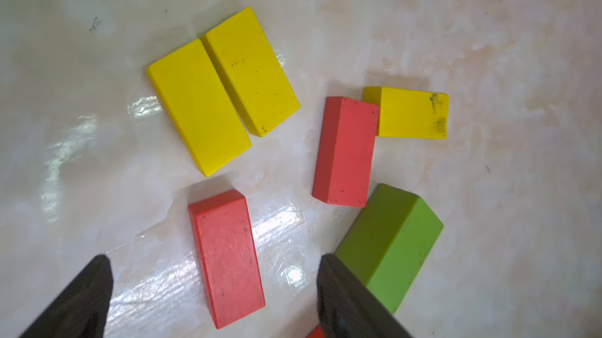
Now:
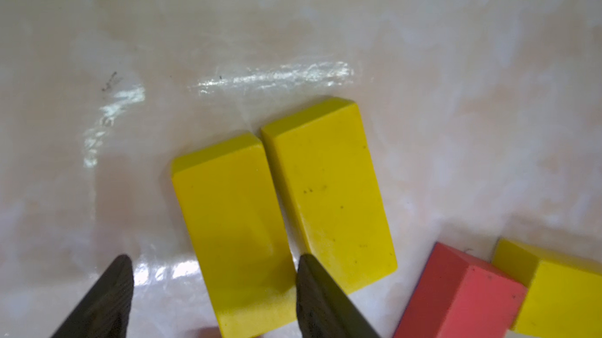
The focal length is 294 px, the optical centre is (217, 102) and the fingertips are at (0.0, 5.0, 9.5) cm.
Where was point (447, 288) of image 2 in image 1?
[335, 117]
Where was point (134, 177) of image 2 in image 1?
[120, 85]
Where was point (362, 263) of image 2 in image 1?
[277, 105]
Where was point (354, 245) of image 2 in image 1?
[269, 94]
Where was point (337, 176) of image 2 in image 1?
[249, 52]
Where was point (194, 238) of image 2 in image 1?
[170, 105]
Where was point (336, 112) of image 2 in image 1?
[240, 12]
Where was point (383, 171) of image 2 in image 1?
[280, 52]
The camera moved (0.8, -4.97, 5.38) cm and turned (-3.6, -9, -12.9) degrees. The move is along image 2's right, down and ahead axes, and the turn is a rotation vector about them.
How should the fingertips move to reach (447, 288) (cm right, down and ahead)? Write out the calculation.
Same point in image 1: (335, 117)
Lens distortion: small
With the camera's turn undone = (335, 117) rotated by (3.6, 9, 12.9) degrees = (387, 132)
Parallax in y = 132 - 288 = -156 px
Pixels from centre = 132 - 102 = 30 px
Depth = (focal length * move down - pixels from centre * move ahead) / parallax = (294 * (-4.97) - 30 * 5.38) / (-156) = (-1461.18 - 161.4) / (-156) = -1622.58 / (-156) = 10.4 cm
Right of the camera ≈ 8.2 cm
Down from the camera ≈ 6.2 cm
Offset = (right, down, depth) - fingertips = (8.2, 6.2, 10.4) - (0.0, 5.0, 9.5) = (8.2, 1.2, 0.9) cm
Would the fingertips close on that exact spot? no
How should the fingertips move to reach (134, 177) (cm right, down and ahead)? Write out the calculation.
Same point in image 1: (120, 85)
Lens distortion: small
With the camera's turn undone = (120, 85) rotated by (3.6, 9, 12.9) degrees = (176, 52)
Parallax in y = 52 - 177 = -125 px
Pixels from centre = 52 - 102 = -50 px
Depth = (focal length * move down - pixels from centre * move ahead) / parallax = (294 * (-4.97) - (-50) * 5.38) / (-125) = (-1461.18 - (-269)) / (-125) = -1192.18 / (-125) = 9.5 cm
Right of the camera = (x - centre x) * depth / focal length = (134 - 217) * 9.5 / 294 = -2.7 cm
Down from the camera = (y - centre y) * depth / focal length = (177 - 102) * 9.5 / 294 = 2.4 cm
Offset = (right, down, depth) - fingertips = (-2.7, 2.4, 9.5) - (0.0, 5.0, 9.5) = (-2.7, -2.6, 0.0) cm
Would the fingertips close on that exact spot? no
